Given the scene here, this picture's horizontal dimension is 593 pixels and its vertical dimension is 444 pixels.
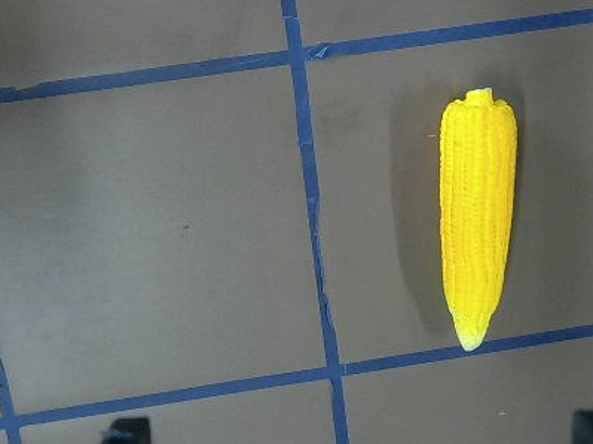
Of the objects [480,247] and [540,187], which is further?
[540,187]

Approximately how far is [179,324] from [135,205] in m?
0.094

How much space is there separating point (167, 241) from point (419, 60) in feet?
0.719

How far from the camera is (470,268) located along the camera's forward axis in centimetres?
47.4

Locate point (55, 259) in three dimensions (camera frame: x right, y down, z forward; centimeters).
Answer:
(-17.0, 2.6, 49.2)

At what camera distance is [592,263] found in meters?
0.523

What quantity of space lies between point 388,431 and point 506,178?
0.726 feet

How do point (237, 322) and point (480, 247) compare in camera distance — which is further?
point (237, 322)

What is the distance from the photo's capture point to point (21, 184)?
1.564 feet

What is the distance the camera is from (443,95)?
18.96 inches

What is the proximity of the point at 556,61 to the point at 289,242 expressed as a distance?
0.754ft

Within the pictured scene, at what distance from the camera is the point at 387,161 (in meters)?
0.491

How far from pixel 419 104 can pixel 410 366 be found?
200 mm

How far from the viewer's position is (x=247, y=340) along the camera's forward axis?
51.9 cm

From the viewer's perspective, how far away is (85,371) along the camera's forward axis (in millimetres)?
516

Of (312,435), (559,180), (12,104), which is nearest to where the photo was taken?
(12,104)

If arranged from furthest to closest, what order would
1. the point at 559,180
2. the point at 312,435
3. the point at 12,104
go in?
the point at 312,435 → the point at 559,180 → the point at 12,104

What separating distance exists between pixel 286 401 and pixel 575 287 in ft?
0.779

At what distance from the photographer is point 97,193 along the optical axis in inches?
18.97

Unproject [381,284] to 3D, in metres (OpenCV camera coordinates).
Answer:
(0.063, 0.046, 0.515)

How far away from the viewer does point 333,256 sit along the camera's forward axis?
507mm

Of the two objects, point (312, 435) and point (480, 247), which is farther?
point (312, 435)

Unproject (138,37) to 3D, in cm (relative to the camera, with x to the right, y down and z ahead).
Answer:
(-10.5, -12.3, 45.7)
